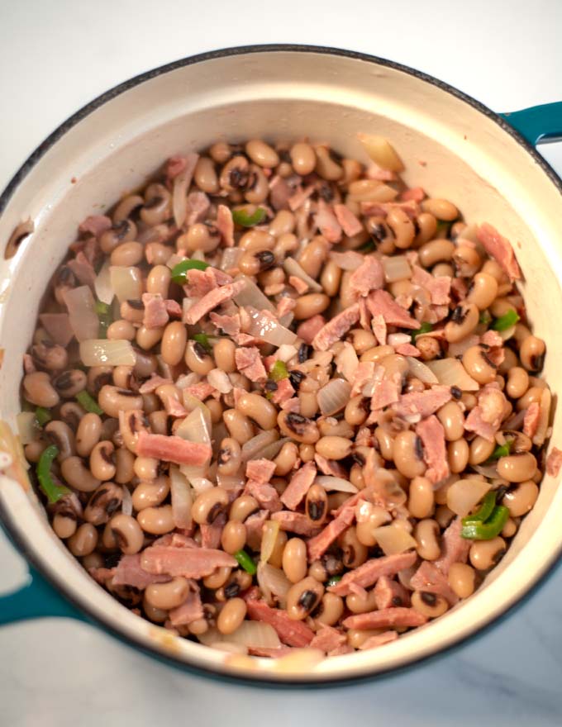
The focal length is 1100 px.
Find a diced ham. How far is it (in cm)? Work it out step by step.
Position in the image: (184, 561)
Endpoints: (140, 560), (235, 562)
Size in the image = √((235 - 140)² + (562 - 560)²) = 95 px
True size ≈ 3.2 cm
Distance from the camera = focal length · true size / size in the image = 1100 · 3.2 / 95 = 37.1 cm
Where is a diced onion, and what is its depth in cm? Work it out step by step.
Position in the image: (107, 353)
Endpoints: (80, 351), (135, 354)
Size in the image = √((135 - 80)² + (354 - 351)²) = 55 px
True size ≈ 2.0 cm
Distance from the camera = focal length · true size / size in the image = 1100 · 2.0 / 55 = 40.0 cm
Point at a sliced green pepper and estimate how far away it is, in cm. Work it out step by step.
Position in the image: (47, 477)
Endpoints: (45, 449), (54, 502)
Size in the image = √((54 - 45)² + (502 - 449)²) = 54 px
True size ≈ 1.8 cm
Distance from the camera = focal length · true size / size in the image = 1100 · 1.8 / 54 = 36.7 cm
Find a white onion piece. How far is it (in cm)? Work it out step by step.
Position in the image: (180, 498)
Endpoints: (174, 464), (184, 527)
Size in the image = √((184 - 174)² + (527 - 464)²) = 64 px
True size ≈ 2.2 cm
Distance from the camera = focal length · true size / size in the image = 1100 · 2.2 / 64 = 37.8 cm
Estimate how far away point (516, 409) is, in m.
0.40
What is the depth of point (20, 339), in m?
0.39
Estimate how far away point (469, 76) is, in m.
0.44
